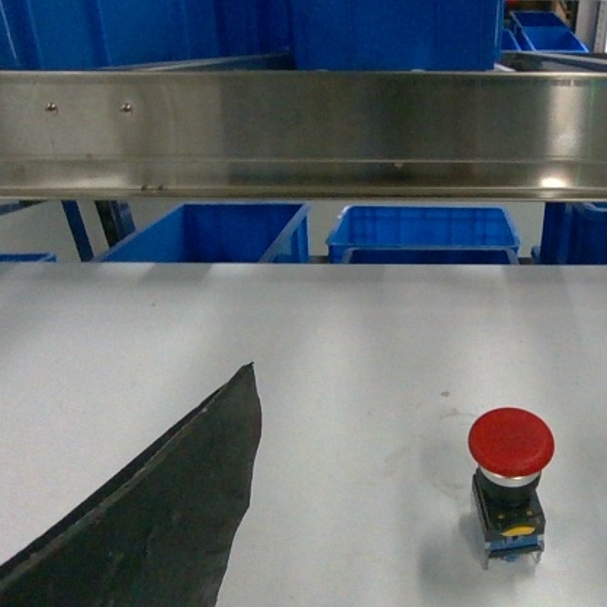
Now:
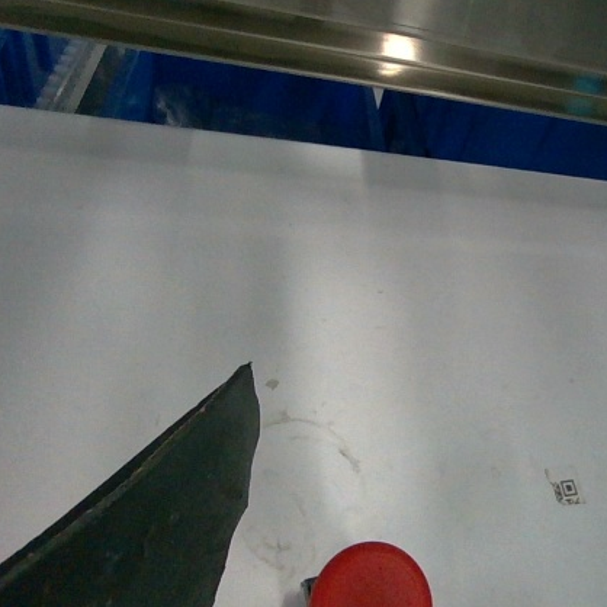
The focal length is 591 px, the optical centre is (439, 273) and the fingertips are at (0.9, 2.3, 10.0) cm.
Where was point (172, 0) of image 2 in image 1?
[362, 173]
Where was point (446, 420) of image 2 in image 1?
[583, 417]
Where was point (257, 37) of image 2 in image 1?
[423, 188]
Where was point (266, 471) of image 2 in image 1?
[444, 442]
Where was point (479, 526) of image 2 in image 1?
out of view
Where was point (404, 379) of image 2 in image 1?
[545, 392]
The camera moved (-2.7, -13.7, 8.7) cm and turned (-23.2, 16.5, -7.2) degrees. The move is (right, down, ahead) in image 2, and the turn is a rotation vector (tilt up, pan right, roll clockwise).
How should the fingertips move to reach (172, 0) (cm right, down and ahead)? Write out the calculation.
Same point in image 1: (362, 173)
Lens distortion: small
Corrected for the turn = (362, 173) rotated by (23.2, -16.5, 7.2) degrees = (177, -158)
Shift in y = -158 - 0 = -158 px
Pixels from centre = -158 - 273 = -431 px
Depth = (focal length · move down - pixels from centre · move ahead) / shift = (591 · (-13.7) - (-431) · 8.7) / (-158) = (-8096.7 - (-3749.7)) / (-158) = -4347 / (-158) = 27.5 cm
Right of the camera = (x - centre x) · depth / focal length = (172 - 439) · 27.5 / 591 = -12.4 cm
Down from the camera = (y - centre y) · depth / focal length = (0 - 273) · 27.5 / 591 = -12.7 cm
Offset = (right, down, depth) - fingertips = (-12.4, -12.7, 27.5) - (0.9, 2.3, 10.0) = (-13.3, -15.0, 17.5) cm
Between the fingers? no
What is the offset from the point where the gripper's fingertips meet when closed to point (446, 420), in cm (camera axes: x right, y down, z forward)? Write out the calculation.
Same point in image 1: (583, 417)
Lens distortion: small
Corrected for the turn = (583, 417) rotated by (23.2, -16.5, 7.2) degrees = (404, 178)
Shift in y = 178 - 420 = -242 px
Pixels from centre = 178 - 273 = -95 px
Depth = (focal length · move down - pixels from centre · move ahead) / shift = (591 · (-13.7) - (-95) · 8.7) / (-242) = (-8096.7 - (-826.5)) / (-242) = -7270.2 / (-242) = 30.0 cm
Right of the camera = (x - centre x) · depth / focal length = (446 - 439) · 30.0 / 591 = 0.4 cm
Down from the camera = (y - centre y) · depth / focal length = (420 - 273) · 30.0 / 591 = 7.5 cm
Offset = (right, down, depth) - fingertips = (0.4, 7.5, 30.0) - (0.9, 2.3, 10.0) = (-0.5, 5.2, 20.0) cm
Between the fingers? no
